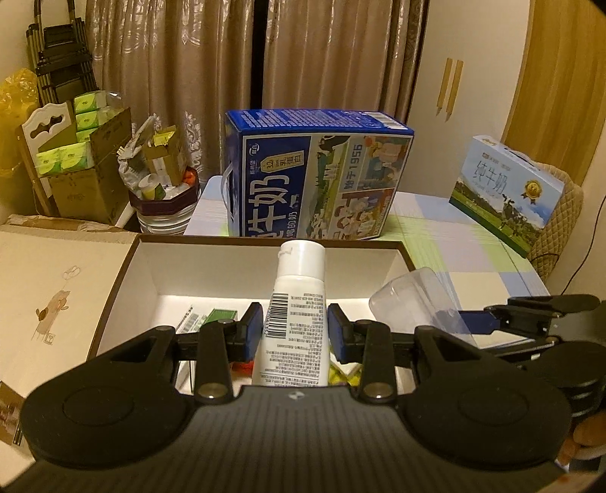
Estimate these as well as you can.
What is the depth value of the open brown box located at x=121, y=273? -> Its depth is about 26.3 centimeters.
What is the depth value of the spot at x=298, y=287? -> Its depth is about 14.5 centimeters.
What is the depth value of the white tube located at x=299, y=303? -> Its depth is about 14.1 centimeters.
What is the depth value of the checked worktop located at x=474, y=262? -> Its depth is about 51.4 centimeters.
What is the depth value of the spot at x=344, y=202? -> Its depth is about 44.2 centimeters.
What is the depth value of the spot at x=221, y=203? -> Its depth is about 57.5 centimeters.
